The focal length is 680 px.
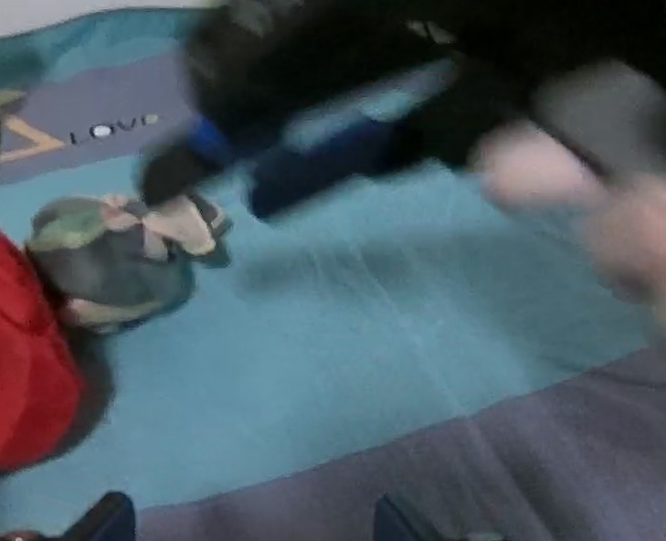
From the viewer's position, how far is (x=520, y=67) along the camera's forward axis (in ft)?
0.408

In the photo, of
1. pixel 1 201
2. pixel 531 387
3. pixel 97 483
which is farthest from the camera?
pixel 1 201

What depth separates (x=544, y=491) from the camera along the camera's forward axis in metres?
0.227

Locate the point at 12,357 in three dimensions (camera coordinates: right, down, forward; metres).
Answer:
(-0.106, 0.027, 0.206)

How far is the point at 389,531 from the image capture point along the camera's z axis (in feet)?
0.410

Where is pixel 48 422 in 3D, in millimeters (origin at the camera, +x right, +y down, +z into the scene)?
(-99, 52, 218)

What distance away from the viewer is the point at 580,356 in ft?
0.914

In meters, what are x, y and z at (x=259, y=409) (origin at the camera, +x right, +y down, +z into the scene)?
(-0.028, 0.053, 0.254)

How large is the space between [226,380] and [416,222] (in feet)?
0.452

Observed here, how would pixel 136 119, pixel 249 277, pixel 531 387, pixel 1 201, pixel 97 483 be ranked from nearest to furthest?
pixel 97 483 < pixel 531 387 < pixel 249 277 < pixel 1 201 < pixel 136 119

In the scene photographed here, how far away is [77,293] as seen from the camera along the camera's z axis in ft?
0.833

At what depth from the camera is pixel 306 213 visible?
0.352 m

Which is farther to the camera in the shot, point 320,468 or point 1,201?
point 1,201

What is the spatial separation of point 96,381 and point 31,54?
0.372m

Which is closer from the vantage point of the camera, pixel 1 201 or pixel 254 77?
pixel 254 77

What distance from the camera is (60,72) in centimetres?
51.3

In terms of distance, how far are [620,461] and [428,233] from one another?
0.497 feet

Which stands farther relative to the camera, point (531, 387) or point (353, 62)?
point (531, 387)

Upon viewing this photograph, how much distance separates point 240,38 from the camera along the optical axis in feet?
0.379

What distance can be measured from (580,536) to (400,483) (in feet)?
0.221

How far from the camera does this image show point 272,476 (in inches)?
9.06

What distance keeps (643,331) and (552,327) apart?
0.047 m
